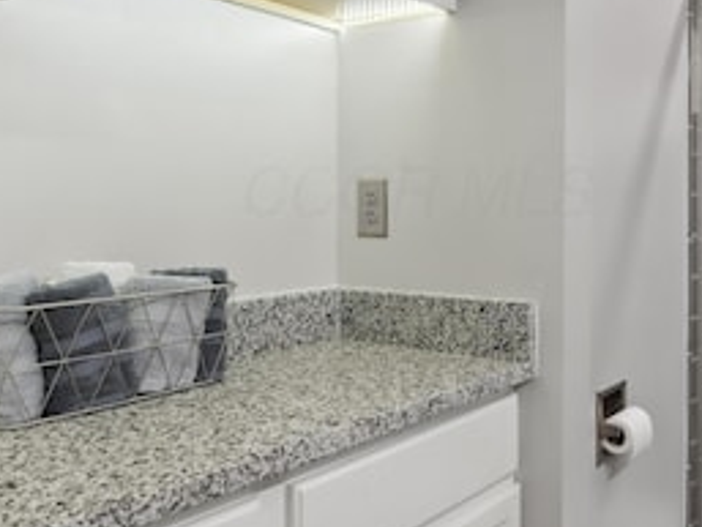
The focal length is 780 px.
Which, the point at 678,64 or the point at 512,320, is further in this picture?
the point at 678,64

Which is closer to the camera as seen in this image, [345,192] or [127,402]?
[127,402]

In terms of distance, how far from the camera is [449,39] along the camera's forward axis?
55.1 inches

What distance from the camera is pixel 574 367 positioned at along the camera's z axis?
4.42 ft

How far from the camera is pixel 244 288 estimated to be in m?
1.46

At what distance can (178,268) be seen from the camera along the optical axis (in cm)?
130

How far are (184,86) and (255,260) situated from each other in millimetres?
345

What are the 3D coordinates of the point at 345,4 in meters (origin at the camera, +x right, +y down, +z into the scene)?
(-0.01, -0.49, 1.41)

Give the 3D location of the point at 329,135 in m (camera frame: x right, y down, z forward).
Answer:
(-0.04, -0.27, 1.59)

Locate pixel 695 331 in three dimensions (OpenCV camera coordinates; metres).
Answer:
(0.96, 0.19, 2.11)

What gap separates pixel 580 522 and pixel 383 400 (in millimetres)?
548

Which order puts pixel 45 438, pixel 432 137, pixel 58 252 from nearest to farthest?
pixel 45 438
pixel 58 252
pixel 432 137

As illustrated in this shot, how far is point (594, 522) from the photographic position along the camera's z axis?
5.35 ft

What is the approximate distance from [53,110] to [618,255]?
118 cm

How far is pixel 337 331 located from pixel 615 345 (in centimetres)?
62

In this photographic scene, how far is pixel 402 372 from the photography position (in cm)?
126

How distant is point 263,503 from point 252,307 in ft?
1.87

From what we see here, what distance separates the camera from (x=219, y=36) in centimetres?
138

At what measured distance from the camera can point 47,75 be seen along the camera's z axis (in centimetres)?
116

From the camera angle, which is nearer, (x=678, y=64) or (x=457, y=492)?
(x=457, y=492)

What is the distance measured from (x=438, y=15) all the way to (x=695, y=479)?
5.01ft

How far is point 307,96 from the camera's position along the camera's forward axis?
5.05ft

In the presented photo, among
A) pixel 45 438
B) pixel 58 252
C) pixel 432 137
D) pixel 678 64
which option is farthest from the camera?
pixel 678 64
